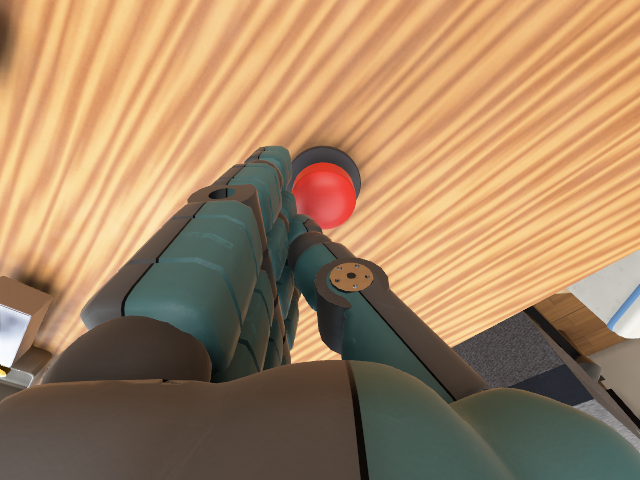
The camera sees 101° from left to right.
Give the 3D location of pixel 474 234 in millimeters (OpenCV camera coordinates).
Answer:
(165, -6, 281)

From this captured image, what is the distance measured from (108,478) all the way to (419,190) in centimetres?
26.4

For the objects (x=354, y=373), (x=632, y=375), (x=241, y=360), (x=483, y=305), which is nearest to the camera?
(x=354, y=373)

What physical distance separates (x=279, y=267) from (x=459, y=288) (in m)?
0.28

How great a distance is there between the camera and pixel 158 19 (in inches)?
7.10

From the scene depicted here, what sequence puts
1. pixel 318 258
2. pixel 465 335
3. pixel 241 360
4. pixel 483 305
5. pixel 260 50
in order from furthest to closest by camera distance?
1. pixel 465 335
2. pixel 483 305
3. pixel 260 50
4. pixel 318 258
5. pixel 241 360

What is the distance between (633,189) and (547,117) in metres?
0.13

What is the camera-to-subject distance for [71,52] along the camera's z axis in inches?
7.49

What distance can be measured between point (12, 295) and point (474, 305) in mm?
533

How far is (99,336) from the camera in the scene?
46 millimetres

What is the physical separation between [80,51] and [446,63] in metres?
0.27

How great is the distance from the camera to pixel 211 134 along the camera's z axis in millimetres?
222

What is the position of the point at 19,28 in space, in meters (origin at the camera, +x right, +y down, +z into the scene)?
(-0.208, -0.146, 0.183)

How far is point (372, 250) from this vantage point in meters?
0.29

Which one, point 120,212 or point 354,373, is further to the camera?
point 120,212

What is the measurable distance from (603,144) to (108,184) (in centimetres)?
44.6

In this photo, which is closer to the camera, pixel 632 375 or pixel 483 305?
pixel 483 305

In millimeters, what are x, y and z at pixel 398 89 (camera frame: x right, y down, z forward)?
(61, -117, 205)

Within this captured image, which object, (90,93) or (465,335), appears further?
(465,335)

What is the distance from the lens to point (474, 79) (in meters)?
0.20

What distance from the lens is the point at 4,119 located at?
0.704ft

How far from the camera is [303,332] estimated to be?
0.37 m

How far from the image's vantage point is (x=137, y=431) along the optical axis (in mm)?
32
